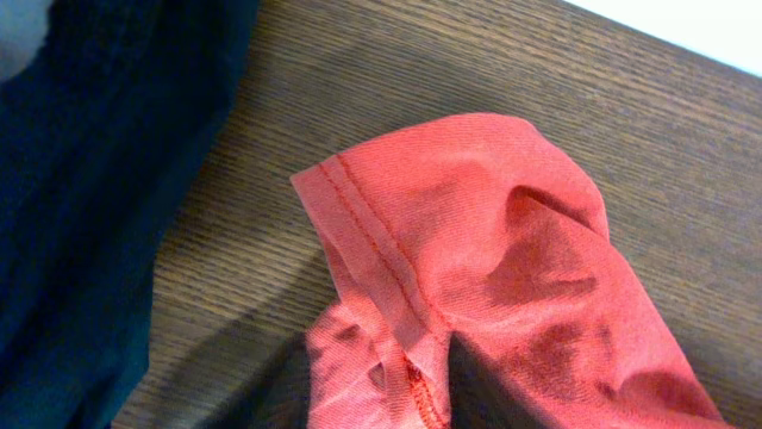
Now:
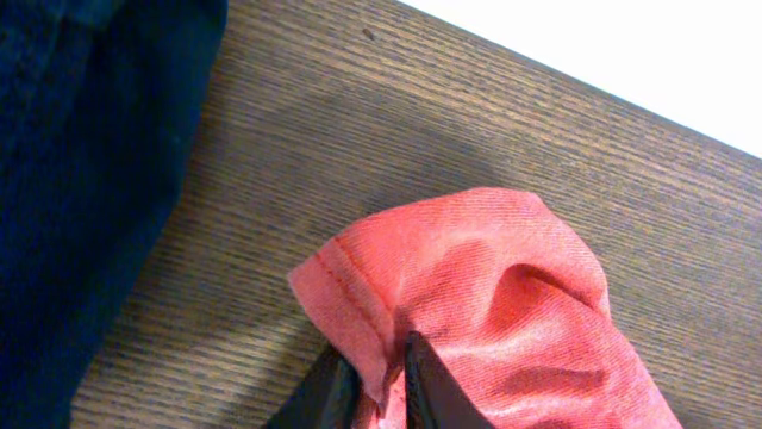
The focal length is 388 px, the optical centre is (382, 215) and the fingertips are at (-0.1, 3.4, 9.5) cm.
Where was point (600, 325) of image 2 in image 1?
[592, 239]
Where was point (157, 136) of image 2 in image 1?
[214, 54]
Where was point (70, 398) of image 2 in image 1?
[152, 266]
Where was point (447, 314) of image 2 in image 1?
[443, 227]
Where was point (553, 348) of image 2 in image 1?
[547, 260]
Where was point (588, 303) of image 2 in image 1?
[583, 220]
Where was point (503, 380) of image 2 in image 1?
[501, 292]
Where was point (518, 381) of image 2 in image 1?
[516, 293]
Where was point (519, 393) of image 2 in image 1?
[517, 304]
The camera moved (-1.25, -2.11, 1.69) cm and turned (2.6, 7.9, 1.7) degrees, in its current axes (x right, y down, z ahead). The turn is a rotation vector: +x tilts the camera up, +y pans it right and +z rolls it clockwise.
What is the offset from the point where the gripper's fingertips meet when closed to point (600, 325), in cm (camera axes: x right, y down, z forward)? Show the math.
In image 1: (592, 239)
Lens distortion: small
Corrected for the turn = (592, 239) rotated by (-2.6, -7.9, -1.7) degrees = (529, 250)
Shift in y = 250 − 325 = -75 px
Pixels from centre = 250 − 215 = 35 px
Depth = (focal length × move down − pixels from centre × move ahead) / shift = (388 × (-2.11) − 35 × 1.69) / (-75) = (-818.68 − 59.15) / (-75) = -877.83 / (-75) = 11.7 cm
Right of the camera ≈ 6.7 cm
Down from the camera ≈ 3.4 cm
Offset = (right, down, depth) − fingertips = (6.7, 3.4, 11.7) − (-0.1, 3.4, 9.5) = (6.8, 0.0, 2.2) cm
Between the fingers? no
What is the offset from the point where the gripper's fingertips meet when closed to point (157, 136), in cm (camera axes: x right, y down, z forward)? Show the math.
In image 1: (214, 54)
Lens distortion: small
Corrected for the turn = (214, 54) rotated by (-2.6, -7.9, -1.7) degrees = (145, 69)
Shift in y = 69 − 136 = -67 px
Pixels from centre = 69 − 215 = -146 px
Depth = (focal length × move down − pixels from centre × move ahead) / shift = (388 × (-2.11) − (-146) × 1.69) / (-67) = (-818.68 − (-246.74)) / (-67) = -571.94 / (-67) = 8.5 cm
Right of the camera = (x − centre x) × depth / focal length = (157 − 382) × 8.5 / 388 = -4.9 cm
Down from the camera = (y − centre y) × depth / focal length = (136 − 215) × 8.5 / 388 = -1.7 cm
Offset = (right, down, depth) − fingertips = (-4.9, -1.7, 8.5) − (-0.1, 3.4, 9.5) = (-4.8, -5.1, -1.0) cm
Between the fingers? no
